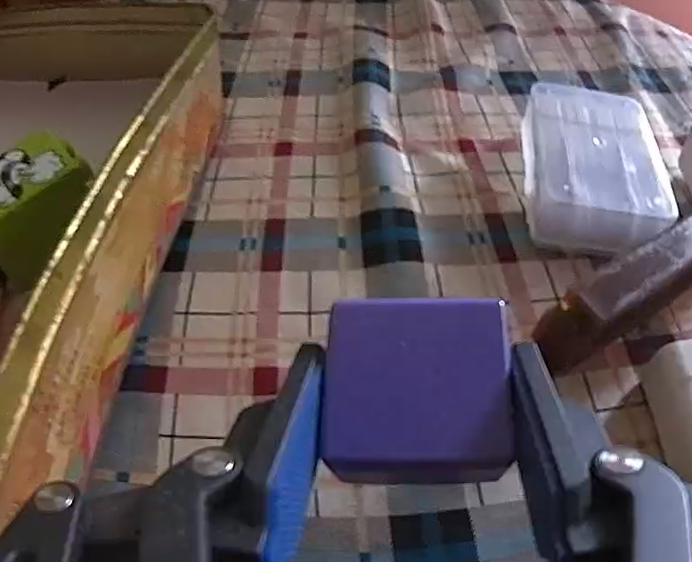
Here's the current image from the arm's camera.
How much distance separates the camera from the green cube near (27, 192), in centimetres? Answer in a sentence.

Along the camera's viewing axis, the green cube near (27, 192) is 14.4 centimetres out.

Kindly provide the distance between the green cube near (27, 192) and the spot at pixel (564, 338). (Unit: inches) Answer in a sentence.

The real-world distance between the green cube near (27, 192) and the spot at pixel (564, 338) is approximately 6.5 inches.

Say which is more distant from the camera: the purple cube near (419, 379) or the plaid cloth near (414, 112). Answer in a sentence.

Of the purple cube near (419, 379) and the plaid cloth near (414, 112), the camera is farther from the plaid cloth.

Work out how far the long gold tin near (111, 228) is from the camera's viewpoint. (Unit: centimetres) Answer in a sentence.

From the viewpoint of this photo, the long gold tin near (111, 228) is 13.5 centimetres away.

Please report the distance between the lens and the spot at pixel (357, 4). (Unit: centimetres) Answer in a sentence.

From the viewpoint of this photo, the spot at pixel (357, 4) is 31.2 centimetres away.

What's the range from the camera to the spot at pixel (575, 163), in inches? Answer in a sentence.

Looking through the camera, the spot at pixel (575, 163) is about 7.3 inches away.

